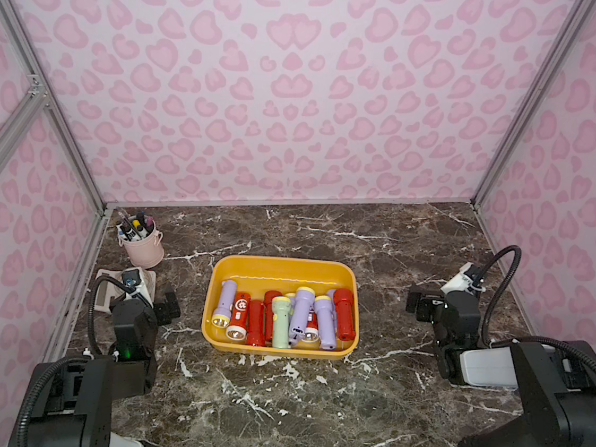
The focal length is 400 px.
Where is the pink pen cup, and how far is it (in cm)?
(145, 252), 105.5 cm
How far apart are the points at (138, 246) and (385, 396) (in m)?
0.686
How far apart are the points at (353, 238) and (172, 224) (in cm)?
53.6
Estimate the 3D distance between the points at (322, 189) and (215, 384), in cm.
65.7
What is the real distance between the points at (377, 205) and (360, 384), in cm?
56.5
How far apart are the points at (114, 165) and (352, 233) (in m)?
0.721
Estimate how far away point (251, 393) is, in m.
0.867
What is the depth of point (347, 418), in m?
0.831
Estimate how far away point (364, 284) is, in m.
1.042
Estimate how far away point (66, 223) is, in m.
1.102
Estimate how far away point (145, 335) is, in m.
0.737
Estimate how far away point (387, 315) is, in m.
0.986
